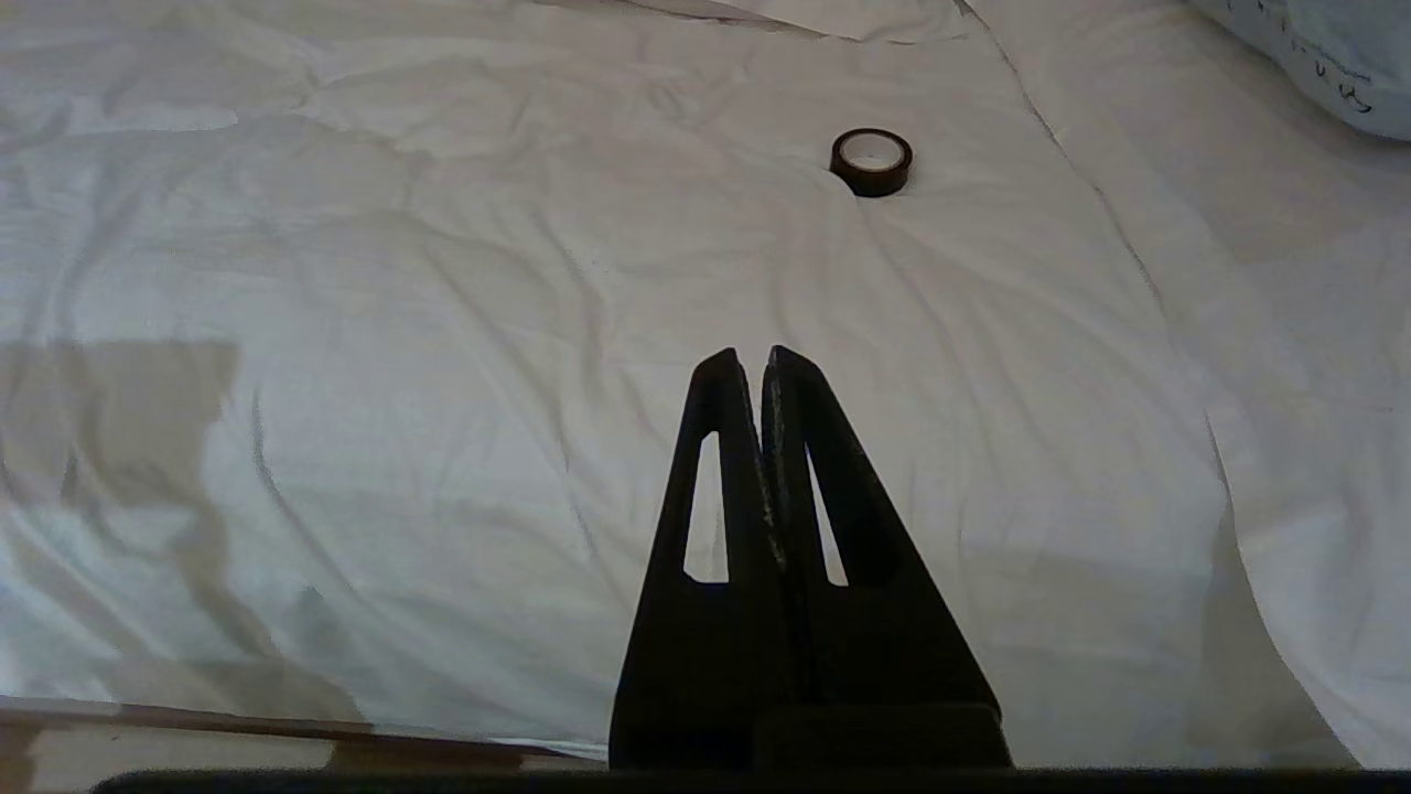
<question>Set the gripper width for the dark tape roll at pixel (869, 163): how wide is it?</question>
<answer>Just about 5 cm.</answer>
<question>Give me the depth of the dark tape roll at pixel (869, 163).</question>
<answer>Roughly 47 cm from the viewpoint.</answer>
